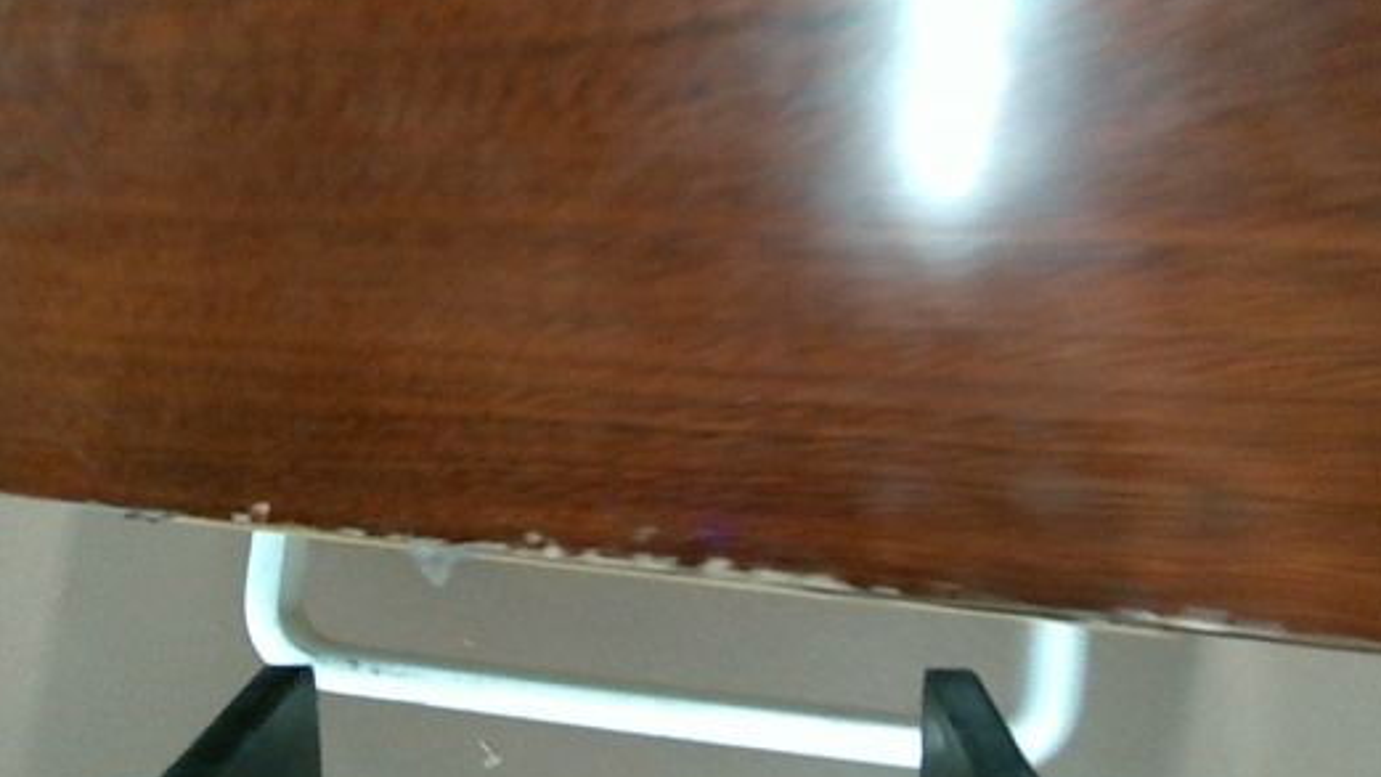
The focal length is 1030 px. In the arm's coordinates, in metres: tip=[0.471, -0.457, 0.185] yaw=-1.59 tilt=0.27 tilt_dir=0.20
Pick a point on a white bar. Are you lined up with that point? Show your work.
White bar: pixel (677, 712)
Where the gripper would land: (644, 684)
Error right in the picture: about 0.007 m
Error up in the picture: about -0.005 m
Picture right, in the arm's axes = (cos(yaw), sin(yaw)) = (cos(-1.59), sin(-1.59)) = (-0.019, -1.000)
Picture up, in the arm's axes = (-sin(yaw), cos(yaw)) = (1.000, -0.019)
Move = error right * picture right + error up * picture up = 0.007 * (-0.019, -1.000) + (-0.005) * (1.000, -0.019) = (-0.005, -0.007) m
Target = tip + move = (0.471, -0.457) + (-0.005, -0.007) = (0.466, -0.464) m
Length of the move = sqrt((-0.005)^2 + (-0.007)^2) = 0.009 m
Lined up (within 0.02 m)? 0.009 < 0.02, so yes
